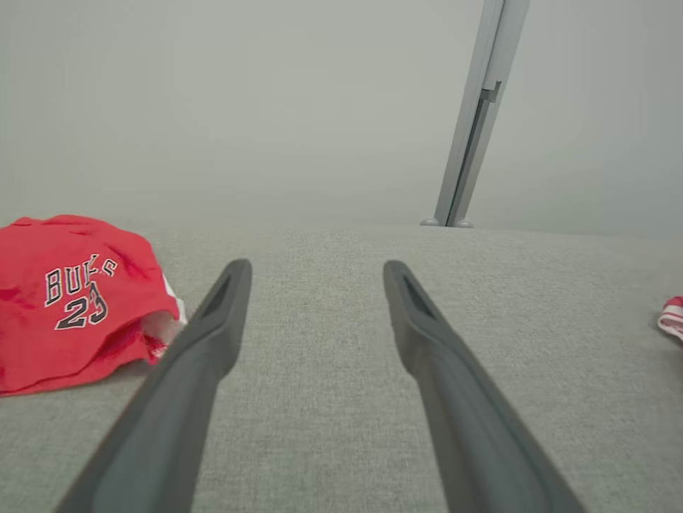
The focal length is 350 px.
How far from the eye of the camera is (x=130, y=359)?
0.615 feet

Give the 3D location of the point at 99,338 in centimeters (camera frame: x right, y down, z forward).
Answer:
(-14.4, 4.9, 20.0)

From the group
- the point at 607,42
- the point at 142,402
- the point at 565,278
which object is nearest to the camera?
the point at 142,402

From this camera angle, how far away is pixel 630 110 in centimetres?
60.8

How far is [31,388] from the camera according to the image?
0.181 metres

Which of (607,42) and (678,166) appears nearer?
(607,42)

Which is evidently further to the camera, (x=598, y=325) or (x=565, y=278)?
(x=565, y=278)

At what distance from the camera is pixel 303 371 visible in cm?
20.6

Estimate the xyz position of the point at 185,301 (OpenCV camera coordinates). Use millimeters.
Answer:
(-114, 33, 249)

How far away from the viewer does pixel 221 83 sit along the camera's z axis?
0.562 meters

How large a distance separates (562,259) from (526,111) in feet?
1.245

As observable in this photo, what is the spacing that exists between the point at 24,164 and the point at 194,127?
354mm

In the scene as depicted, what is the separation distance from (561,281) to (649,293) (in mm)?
75

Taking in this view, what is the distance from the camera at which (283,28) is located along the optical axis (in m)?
0.525

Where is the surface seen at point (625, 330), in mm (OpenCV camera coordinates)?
(209, 54, 257)

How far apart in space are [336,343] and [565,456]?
5.25 inches

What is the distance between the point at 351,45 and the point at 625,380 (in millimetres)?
550

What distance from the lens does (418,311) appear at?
86mm

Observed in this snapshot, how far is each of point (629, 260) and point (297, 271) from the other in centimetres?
34.2

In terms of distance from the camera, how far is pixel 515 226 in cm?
72.8

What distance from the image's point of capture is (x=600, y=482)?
0.165 m

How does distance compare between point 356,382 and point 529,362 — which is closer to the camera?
point 356,382

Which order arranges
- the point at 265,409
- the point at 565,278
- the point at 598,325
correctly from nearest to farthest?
the point at 265,409
the point at 598,325
the point at 565,278
